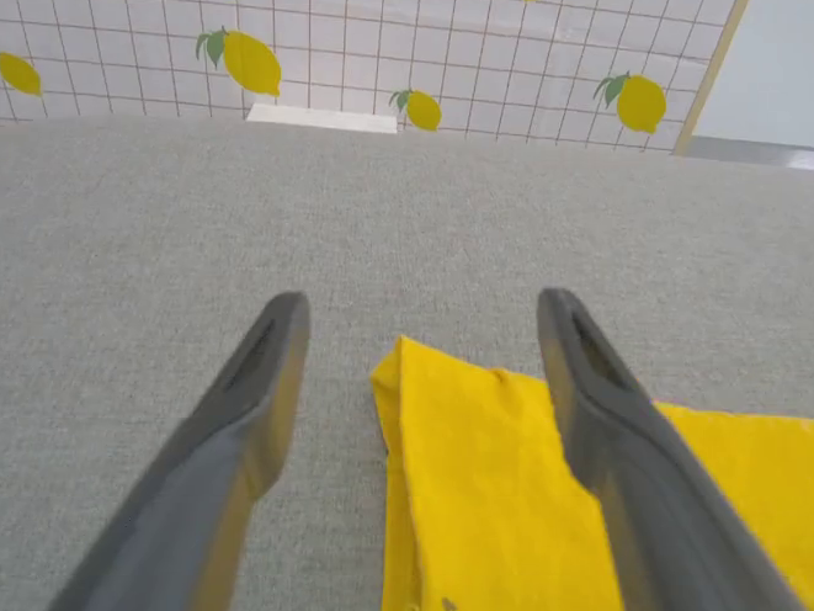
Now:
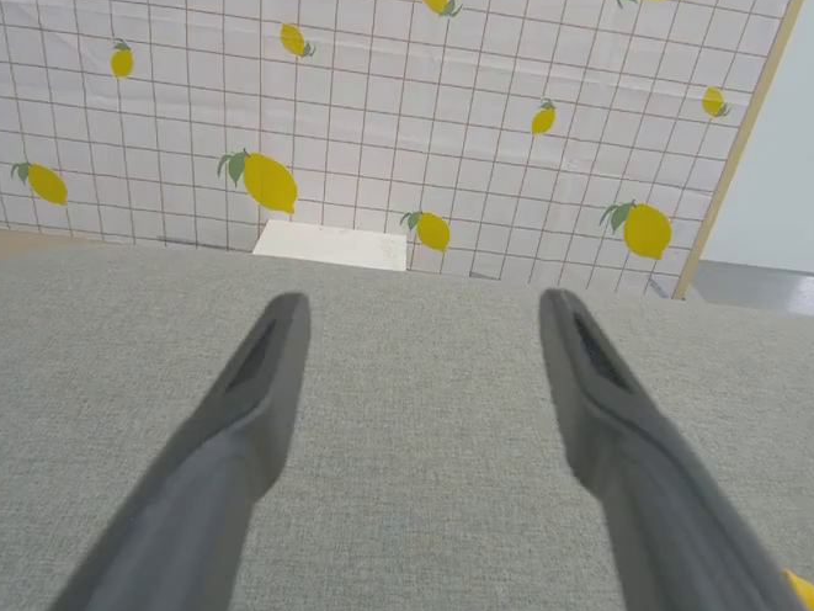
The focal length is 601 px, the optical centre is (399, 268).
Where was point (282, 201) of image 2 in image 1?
[266, 83]
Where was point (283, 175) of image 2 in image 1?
[265, 54]
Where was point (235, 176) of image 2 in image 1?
[215, 58]
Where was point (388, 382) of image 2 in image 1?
[391, 227]
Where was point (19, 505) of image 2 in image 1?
[35, 344]
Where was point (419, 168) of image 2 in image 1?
[407, 42]
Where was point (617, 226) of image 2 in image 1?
[611, 99]
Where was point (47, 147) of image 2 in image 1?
[14, 33]
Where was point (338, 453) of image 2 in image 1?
[346, 289]
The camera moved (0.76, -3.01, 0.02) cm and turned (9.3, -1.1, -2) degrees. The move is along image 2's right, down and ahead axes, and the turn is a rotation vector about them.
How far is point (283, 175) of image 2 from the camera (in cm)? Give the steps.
Match in image 1: (265, 54)
Lens distortion: small
Without the rotation = (265, 54) rotated by (-9.3, 1.1, 2) degrees = (288, 155)
Shift in y = 155 - 175 = -20 px
Pixels from centre = 155 - 268 = -113 px
Depth = (focal length × move down - pixels from centre × move ahead) / shift = (601 × (-3.01) - (-113) × 0.02) / (-20) = (-1809.01 - (-2.26)) / (-20) = -1806.75 / (-20) = 90.3 cm
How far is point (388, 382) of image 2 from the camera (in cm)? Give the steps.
Match in image 1: (391, 227)
Lens distortion: small
Without the rotation = (391, 227) rotated by (-9.3, 1.1, 2) degrees = (402, 325)
Shift in y = 325 - 382 = -57 px
Pixels from centre = 325 - 268 = 57 px
Depth = (focal length × move down - pixels from centre × move ahead) / shift = (601 × (-3.01) - 57 × 0.02) / (-57) = (-1809.01 - 1.14) / (-57) = -1810.15 / (-57) = 31.8 cm
